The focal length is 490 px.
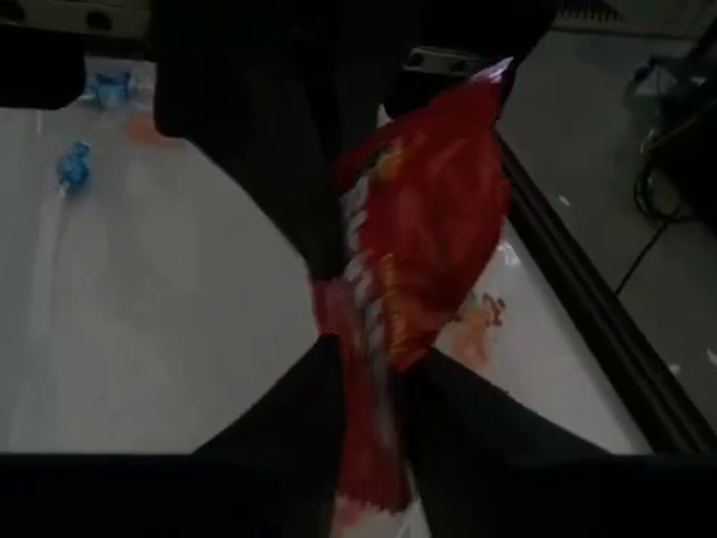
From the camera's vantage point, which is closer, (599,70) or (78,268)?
(78,268)

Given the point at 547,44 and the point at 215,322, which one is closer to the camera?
the point at 215,322

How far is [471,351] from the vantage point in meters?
0.307

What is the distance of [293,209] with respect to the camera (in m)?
0.109

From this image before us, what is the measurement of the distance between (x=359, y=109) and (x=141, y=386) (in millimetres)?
206

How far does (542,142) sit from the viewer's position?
7.028 feet

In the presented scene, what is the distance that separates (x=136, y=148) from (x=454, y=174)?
0.357 meters

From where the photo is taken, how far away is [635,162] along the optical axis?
2176 mm

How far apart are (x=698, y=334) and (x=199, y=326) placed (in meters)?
1.763

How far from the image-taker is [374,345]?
0.304 ft

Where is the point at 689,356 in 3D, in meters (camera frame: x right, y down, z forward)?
(1.001, 0.266, 1.528)

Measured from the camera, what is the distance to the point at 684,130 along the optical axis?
200.4 centimetres

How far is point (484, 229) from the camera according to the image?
8.1cm

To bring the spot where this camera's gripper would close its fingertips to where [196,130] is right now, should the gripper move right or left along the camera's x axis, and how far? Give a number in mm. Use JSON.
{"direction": "left", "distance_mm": 49}

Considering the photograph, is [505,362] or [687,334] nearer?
[505,362]

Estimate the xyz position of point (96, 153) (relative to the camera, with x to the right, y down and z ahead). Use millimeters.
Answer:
(-202, -89, 359)

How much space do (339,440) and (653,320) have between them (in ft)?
5.860

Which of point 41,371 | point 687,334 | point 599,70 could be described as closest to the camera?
point 41,371

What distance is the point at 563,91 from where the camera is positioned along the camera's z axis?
8.141ft

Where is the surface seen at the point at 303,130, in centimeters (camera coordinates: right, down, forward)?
(-1.3, -3.2, 11.3)

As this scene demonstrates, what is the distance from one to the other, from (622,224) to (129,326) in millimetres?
1964

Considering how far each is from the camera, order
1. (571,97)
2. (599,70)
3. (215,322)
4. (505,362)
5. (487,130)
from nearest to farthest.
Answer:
(487,130) < (215,322) < (505,362) < (571,97) < (599,70)

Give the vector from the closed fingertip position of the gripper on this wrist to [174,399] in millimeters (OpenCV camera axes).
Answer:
(-104, 52, 147)

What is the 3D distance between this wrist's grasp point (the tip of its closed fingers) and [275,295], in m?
0.215

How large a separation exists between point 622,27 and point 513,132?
1.678 meters

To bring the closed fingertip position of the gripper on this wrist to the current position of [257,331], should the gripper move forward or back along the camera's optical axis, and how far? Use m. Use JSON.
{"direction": "forward", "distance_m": 0.186}

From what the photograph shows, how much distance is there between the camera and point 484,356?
316 mm
